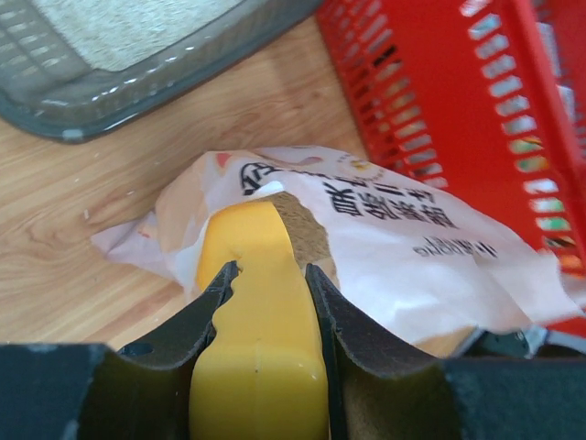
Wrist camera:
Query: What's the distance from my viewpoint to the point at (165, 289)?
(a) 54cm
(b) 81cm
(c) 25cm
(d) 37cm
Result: (d)
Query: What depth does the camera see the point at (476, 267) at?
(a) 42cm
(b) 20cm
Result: (b)
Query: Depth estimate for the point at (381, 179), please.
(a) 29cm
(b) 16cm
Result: (a)
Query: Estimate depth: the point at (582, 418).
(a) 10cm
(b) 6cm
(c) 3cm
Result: (c)
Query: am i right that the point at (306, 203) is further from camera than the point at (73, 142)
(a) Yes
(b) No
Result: (b)
